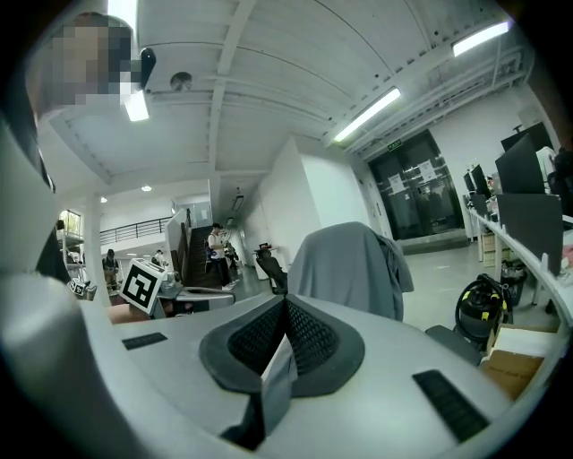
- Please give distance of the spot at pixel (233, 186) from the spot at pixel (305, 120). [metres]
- 2.44 m
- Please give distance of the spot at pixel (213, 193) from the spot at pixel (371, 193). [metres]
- 4.13 m
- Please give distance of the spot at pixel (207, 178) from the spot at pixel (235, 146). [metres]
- 0.89 m
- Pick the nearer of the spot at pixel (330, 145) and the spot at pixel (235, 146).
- the spot at pixel (235, 146)
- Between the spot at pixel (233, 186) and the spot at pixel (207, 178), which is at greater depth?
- the spot at pixel (233, 186)
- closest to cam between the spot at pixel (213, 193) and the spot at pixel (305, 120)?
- the spot at pixel (305, 120)
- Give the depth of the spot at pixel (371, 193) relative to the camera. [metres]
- 3.27 m
